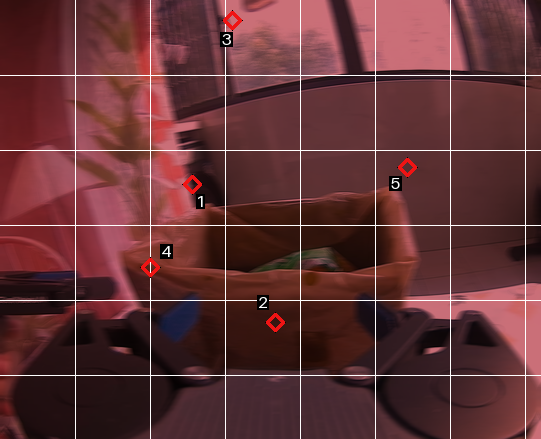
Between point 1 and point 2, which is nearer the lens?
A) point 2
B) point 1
A) point 2
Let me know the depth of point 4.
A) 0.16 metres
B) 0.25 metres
B) 0.25 metres
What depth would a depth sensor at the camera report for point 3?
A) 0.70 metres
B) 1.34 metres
B) 1.34 metres
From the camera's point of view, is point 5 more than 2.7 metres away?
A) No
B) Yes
A) No
